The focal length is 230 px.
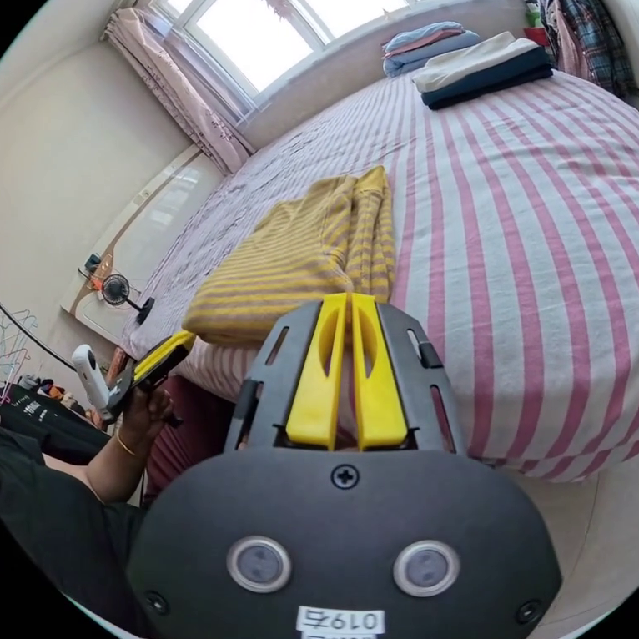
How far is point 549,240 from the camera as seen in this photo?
0.157 meters

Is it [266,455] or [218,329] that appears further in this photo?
[218,329]

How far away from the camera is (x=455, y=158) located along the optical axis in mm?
311

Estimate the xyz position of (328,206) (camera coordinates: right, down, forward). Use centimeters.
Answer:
(1.2, -19.8, 38.0)

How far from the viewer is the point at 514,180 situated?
21.0 cm

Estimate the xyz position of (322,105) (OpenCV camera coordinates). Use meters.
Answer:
(-0.040, -2.239, 1.822)

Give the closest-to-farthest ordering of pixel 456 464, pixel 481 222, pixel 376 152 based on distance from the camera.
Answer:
pixel 456 464, pixel 481 222, pixel 376 152

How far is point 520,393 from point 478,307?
9.1cm

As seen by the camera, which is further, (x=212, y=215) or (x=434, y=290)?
(x=212, y=215)

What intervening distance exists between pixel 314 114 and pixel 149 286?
2438 millimetres

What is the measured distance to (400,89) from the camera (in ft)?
2.691

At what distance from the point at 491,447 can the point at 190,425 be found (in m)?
0.755

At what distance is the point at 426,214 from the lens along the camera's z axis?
299 mm

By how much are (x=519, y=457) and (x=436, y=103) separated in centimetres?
88.2

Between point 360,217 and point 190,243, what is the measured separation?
5.971 feet

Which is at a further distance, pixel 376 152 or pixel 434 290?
pixel 376 152

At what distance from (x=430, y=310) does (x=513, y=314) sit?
8.6 cm

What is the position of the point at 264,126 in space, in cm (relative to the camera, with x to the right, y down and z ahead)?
(-73.6, -227.9, 218.2)

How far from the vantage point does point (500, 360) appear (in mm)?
166

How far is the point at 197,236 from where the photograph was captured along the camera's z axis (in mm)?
1638

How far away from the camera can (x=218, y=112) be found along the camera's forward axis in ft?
6.768

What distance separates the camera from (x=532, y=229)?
174mm

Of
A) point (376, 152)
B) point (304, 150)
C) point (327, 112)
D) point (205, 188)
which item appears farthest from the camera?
point (205, 188)
